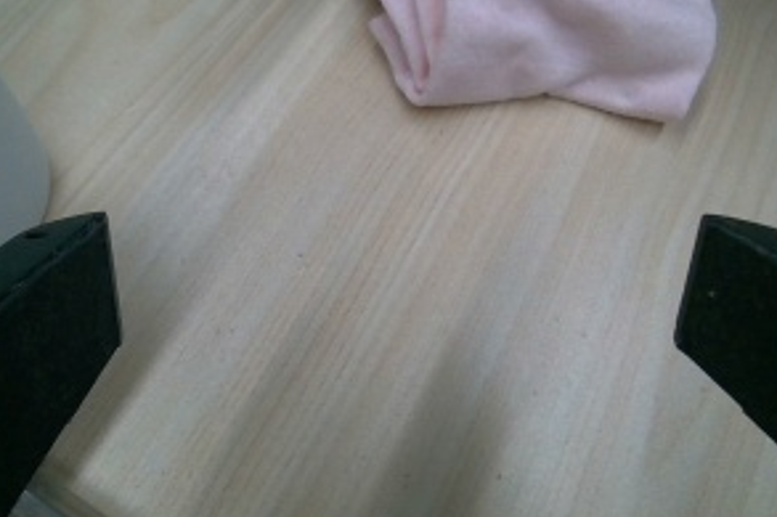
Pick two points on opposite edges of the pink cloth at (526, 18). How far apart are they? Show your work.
Actual span ≈ 9.6 cm
Opposite edges: (375, 18), (714, 18)
Span in pixels = 714 - 375 = 339 px
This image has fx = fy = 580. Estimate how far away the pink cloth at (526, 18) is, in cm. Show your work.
Distance from the camera = focal length × actual span / span in pixels = 580 × 9.6 / 339 = 16.4 cm
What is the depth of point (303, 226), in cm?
15.2
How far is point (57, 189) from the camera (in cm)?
15.2
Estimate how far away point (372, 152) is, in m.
0.162
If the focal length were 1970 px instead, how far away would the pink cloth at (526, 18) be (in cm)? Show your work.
Distance from the camera = focal length × actual span / span in pixels = 1970 × 9.6 / 339 = 55.8 cm
